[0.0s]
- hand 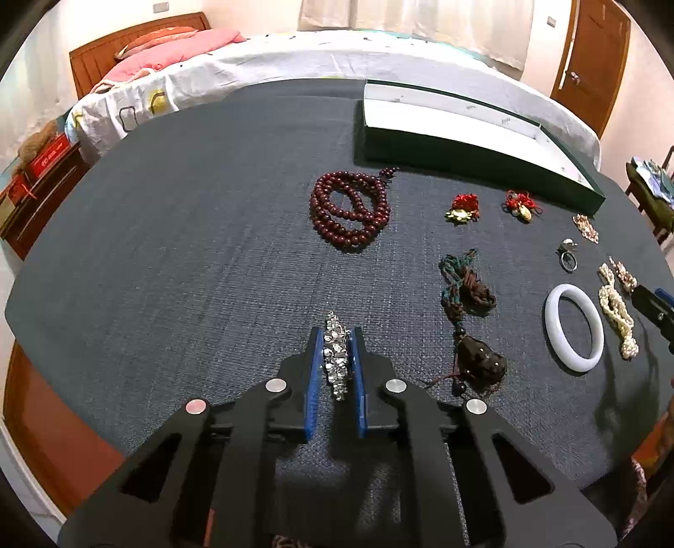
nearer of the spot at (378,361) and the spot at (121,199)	spot at (378,361)
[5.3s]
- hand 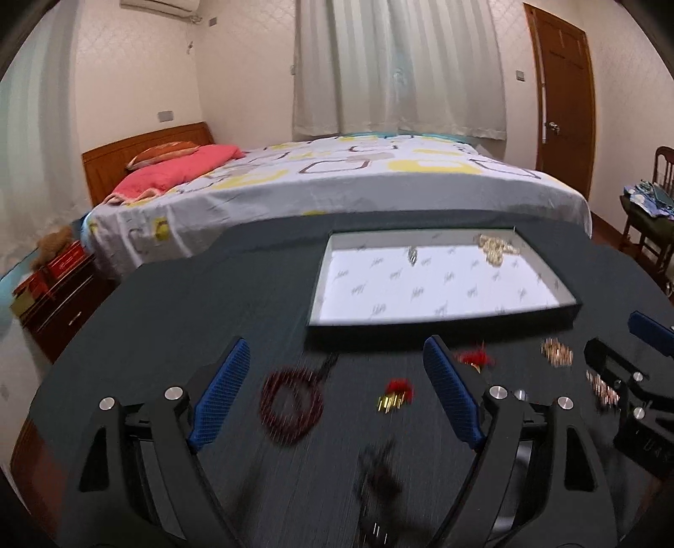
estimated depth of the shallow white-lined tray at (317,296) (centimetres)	30
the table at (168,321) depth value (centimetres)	31
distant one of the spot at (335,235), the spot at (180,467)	spot at (335,235)
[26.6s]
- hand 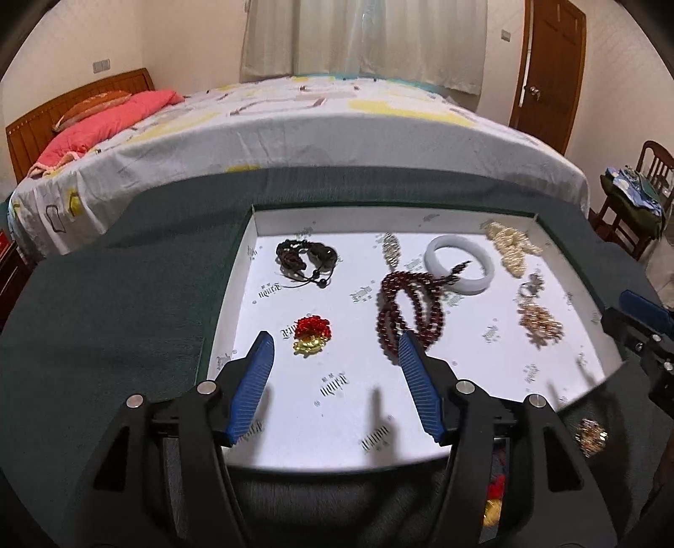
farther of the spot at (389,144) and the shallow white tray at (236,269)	spot at (389,144)
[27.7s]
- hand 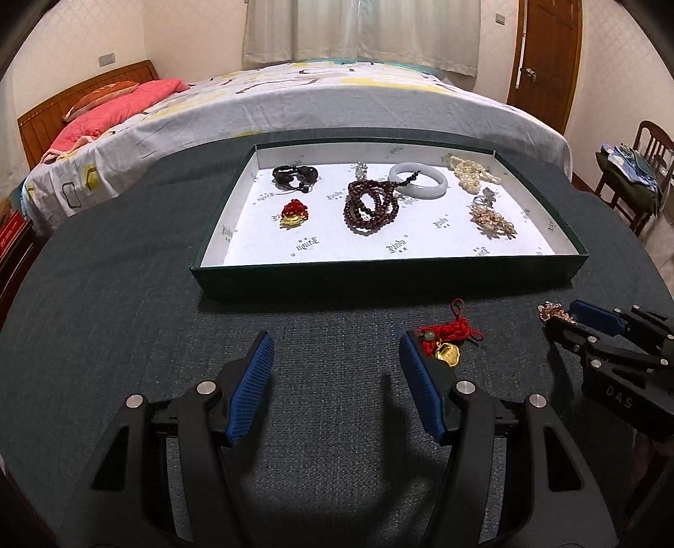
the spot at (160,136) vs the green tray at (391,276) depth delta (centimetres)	30
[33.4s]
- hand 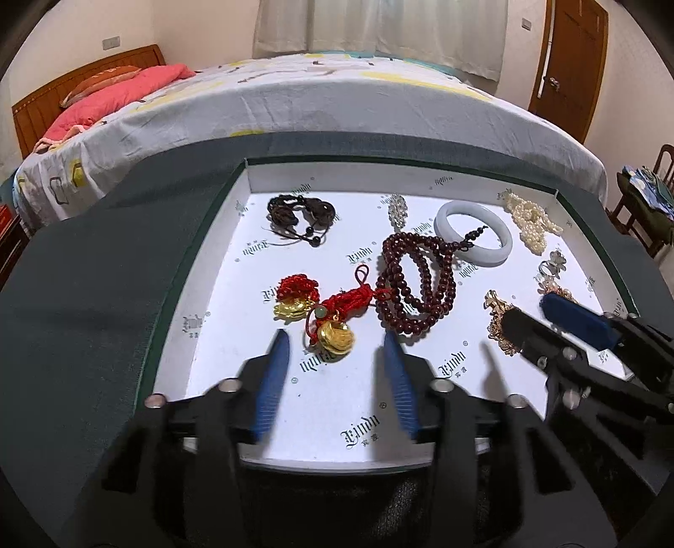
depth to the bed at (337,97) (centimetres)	35
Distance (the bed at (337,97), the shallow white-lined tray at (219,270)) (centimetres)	35
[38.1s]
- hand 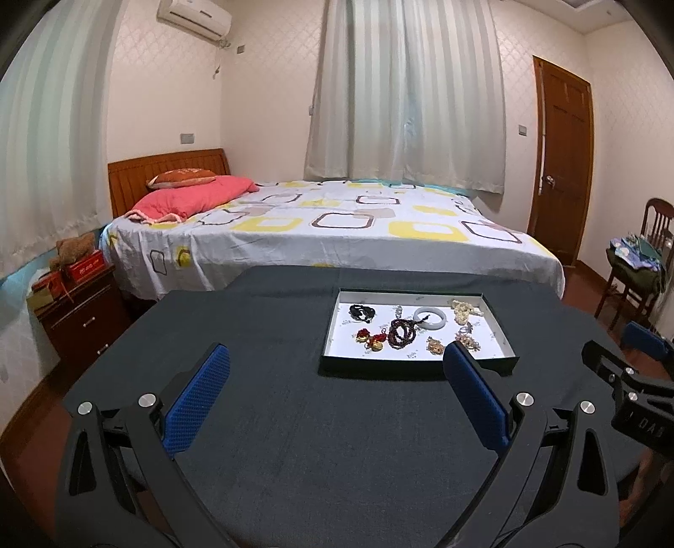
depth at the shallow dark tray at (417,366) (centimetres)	36
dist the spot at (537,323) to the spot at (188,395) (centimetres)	65
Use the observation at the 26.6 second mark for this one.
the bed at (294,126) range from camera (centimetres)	39
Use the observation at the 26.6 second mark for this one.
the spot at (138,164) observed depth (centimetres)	40
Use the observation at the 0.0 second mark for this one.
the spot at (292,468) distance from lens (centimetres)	9
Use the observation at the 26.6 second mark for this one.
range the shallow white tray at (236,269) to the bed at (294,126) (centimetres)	32
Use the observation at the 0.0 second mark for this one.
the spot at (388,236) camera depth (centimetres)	17
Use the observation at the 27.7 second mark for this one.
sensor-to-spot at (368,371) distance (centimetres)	14
